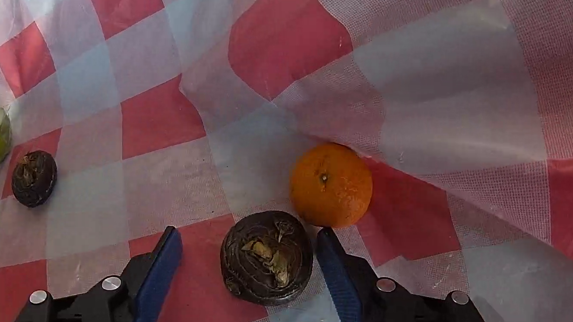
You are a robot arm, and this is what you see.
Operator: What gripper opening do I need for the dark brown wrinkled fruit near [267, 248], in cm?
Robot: 3.8 centimetres.
